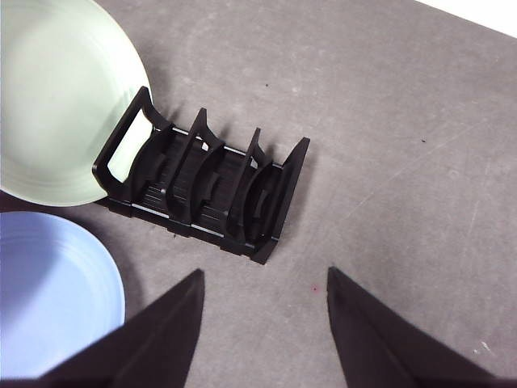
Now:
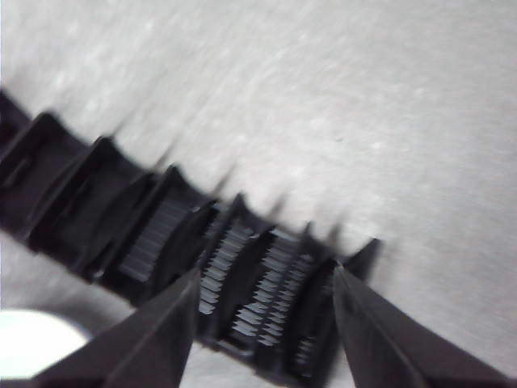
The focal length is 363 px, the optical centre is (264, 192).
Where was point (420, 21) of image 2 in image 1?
[319, 0]
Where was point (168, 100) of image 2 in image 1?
hidden
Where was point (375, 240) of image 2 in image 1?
[303, 138]
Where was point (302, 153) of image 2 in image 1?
[239, 94]
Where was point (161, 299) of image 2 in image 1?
on the gripper
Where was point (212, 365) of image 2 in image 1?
[185, 248]
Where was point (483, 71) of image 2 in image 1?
[364, 40]
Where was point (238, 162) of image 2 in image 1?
[187, 99]
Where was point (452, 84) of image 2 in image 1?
[344, 48]
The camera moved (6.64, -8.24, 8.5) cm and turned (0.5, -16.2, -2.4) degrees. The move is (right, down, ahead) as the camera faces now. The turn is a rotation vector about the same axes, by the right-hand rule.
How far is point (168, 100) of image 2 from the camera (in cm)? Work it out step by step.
In image 1: hidden, so can't triangulate
Depth by eye ~ 42.7 cm
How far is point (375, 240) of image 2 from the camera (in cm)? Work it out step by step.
In image 1: (303, 138)
Lens distortion: small
Without the rotation = (303, 138) rotated by (-0.5, 16.2, 2.4) degrees = (415, 141)
Shift in y = 141 - 240 = -99 px
Pixels from centre = 141 - 192 = -51 px
Depth = (focal length * move down - pixels from centre * move ahead) / shift = (363 * (-8.24) - (-51) * 8.5) / (-99) = (-2991.12 - (-433.5)) / (-99) = -2557.62 / (-99) = 25.8 cm
